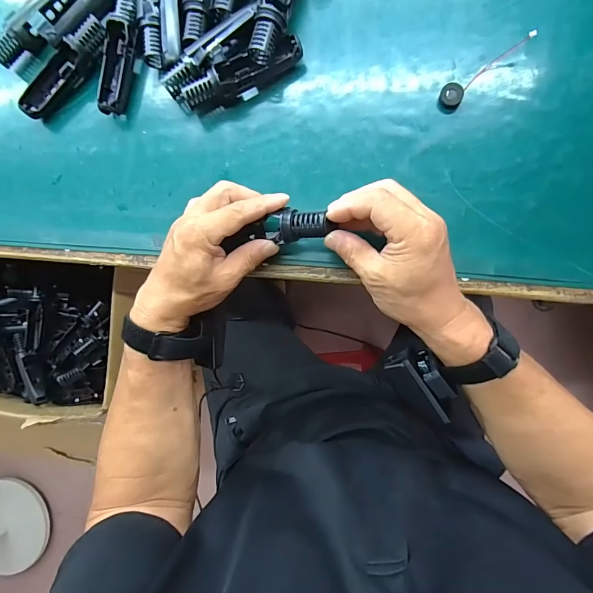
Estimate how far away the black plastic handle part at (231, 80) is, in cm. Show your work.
Endpoints: (177, 102), (303, 52)
True span: about 13.3 cm
Span in pixels = sqrt((303 - 177)^2 + (102 - 52)^2) = 136 px
Focal length: about 370 px
Distance from the camera = focal length * true span / span in pixels = 370 * 13.3 / 136 = 36.2 cm
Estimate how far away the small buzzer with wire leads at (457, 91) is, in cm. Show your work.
Endpoints: (443, 113), (533, 29)
True span: about 11.4 cm
Span in pixels = sqrt((533 - 443)^2 + (113 - 29)^2) = 123 px
Distance from the camera = focal length * true span / span in pixels = 370 * 11.4 / 123 = 34.3 cm
